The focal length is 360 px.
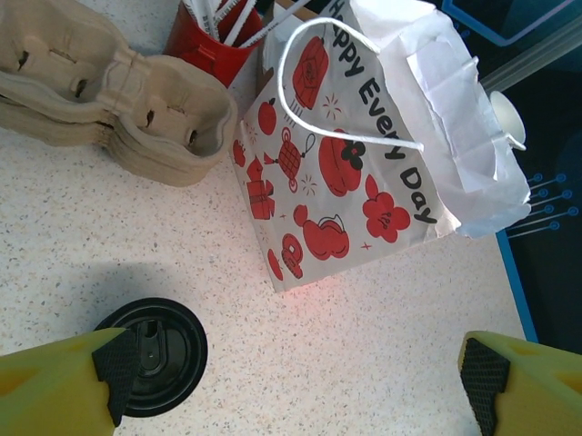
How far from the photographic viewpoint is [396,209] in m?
0.268

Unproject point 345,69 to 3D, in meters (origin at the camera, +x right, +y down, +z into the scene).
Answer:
(0.042, -0.114, 0.271)

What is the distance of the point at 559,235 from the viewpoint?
0.723 metres

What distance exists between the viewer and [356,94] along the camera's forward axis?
0.266 m

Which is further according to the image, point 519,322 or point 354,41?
point 519,322

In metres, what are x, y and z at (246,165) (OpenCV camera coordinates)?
(-0.054, -0.063, 0.433)

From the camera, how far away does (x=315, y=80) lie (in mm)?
303

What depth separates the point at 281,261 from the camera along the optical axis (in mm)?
409

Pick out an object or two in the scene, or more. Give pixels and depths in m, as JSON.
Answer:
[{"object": "black lids", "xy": [155, 355], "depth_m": 0.297}]

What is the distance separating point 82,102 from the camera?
318 mm

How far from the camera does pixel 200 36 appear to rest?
0.364m

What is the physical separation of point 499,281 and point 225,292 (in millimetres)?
593

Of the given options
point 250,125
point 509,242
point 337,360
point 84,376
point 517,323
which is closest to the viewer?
point 84,376

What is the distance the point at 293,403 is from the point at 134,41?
0.484 m

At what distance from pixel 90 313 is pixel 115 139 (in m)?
0.164

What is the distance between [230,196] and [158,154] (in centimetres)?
14.0

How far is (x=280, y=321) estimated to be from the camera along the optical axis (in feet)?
1.412
